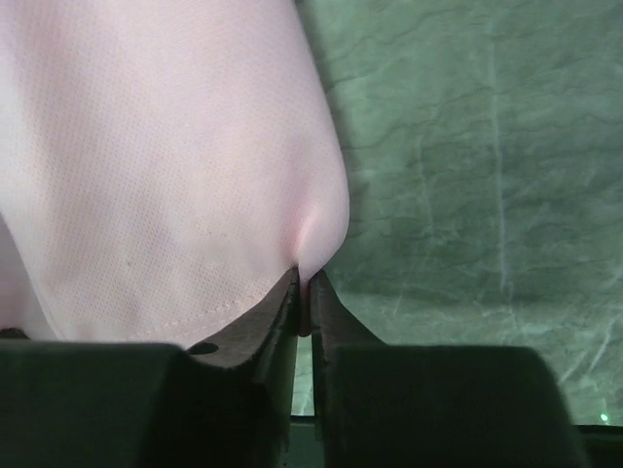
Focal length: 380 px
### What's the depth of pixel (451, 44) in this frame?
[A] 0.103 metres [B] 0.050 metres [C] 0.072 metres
A

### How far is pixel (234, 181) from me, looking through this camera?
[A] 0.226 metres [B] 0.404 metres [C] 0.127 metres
C

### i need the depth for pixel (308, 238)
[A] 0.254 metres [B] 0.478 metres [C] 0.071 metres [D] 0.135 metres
D

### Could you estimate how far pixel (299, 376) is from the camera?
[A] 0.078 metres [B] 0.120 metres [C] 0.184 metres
C

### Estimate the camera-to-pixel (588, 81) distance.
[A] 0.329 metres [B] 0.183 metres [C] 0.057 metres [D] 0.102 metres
D

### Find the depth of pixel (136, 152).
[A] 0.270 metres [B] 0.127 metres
B

